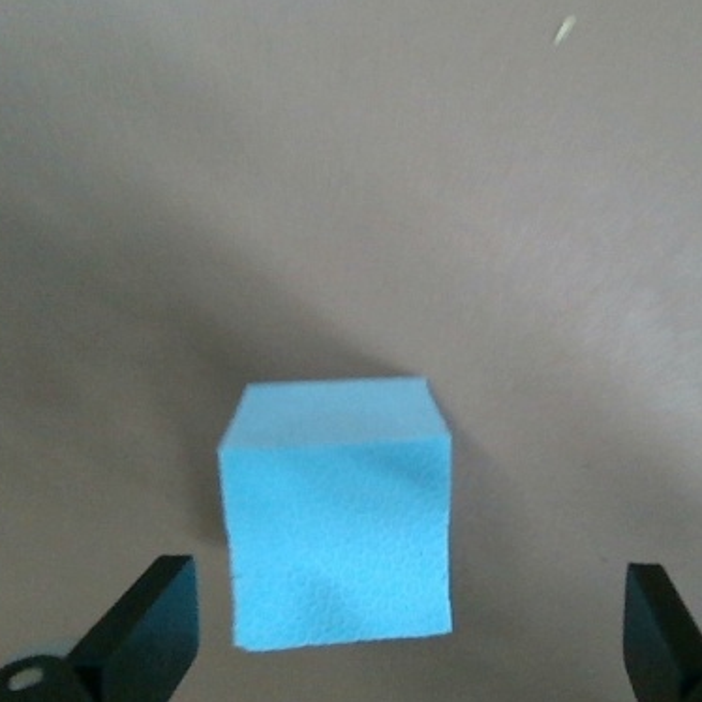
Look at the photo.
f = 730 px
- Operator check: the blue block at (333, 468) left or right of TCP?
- Left.
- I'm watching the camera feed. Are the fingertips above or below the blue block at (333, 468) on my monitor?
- Below.
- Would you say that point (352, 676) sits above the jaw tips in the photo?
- No.
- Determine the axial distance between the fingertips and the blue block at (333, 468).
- Approximately 22 millimeters.
